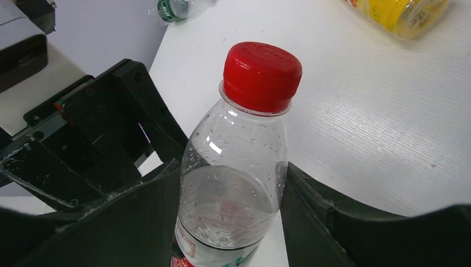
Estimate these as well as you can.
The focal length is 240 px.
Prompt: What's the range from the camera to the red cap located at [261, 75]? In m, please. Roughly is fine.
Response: 0.09 m

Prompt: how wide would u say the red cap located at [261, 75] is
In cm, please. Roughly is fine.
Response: 3 cm

